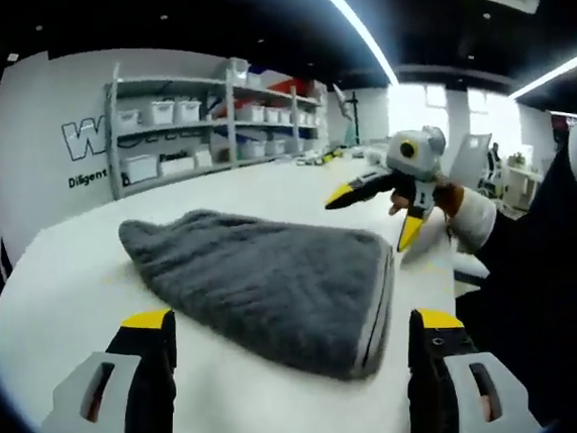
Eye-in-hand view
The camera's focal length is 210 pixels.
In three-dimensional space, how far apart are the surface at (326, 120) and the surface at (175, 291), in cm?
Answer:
approx 571.5cm
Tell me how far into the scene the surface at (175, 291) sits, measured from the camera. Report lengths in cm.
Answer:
Estimated at 17.3cm.
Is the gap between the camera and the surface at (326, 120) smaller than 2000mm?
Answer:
no
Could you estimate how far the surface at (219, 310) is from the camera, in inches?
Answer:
That's 5.9in.
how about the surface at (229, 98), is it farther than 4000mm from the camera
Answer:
no
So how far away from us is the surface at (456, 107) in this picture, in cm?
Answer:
I'd estimate 348.0cm.
